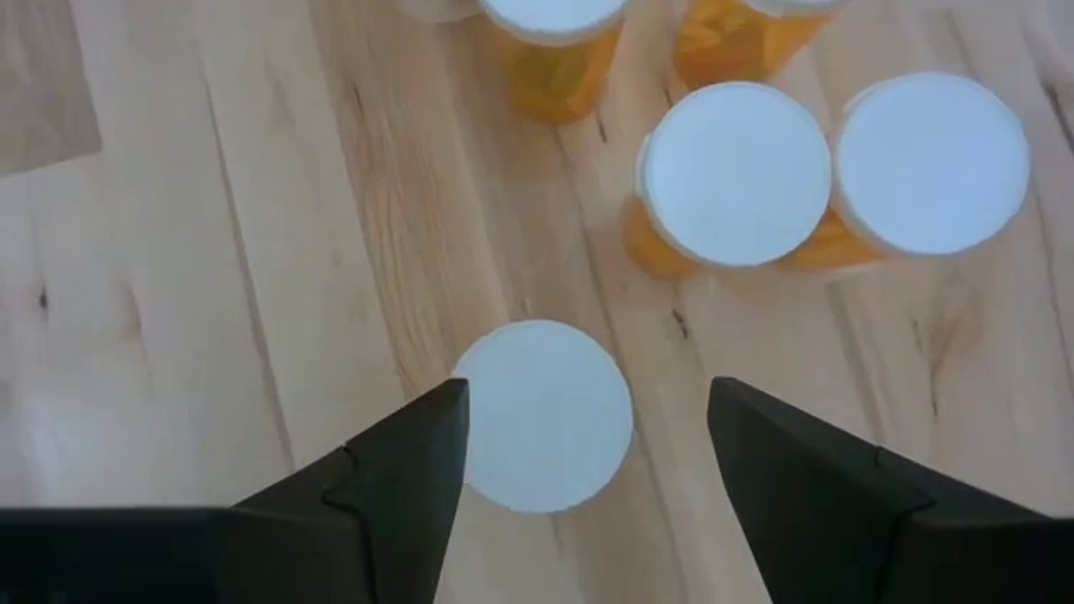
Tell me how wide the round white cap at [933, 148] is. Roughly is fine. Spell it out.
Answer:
two inches
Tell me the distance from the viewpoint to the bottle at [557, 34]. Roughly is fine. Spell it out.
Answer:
five inches
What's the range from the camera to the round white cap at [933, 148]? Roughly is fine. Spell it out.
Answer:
five inches
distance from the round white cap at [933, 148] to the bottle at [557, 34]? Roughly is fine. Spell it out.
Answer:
four inches
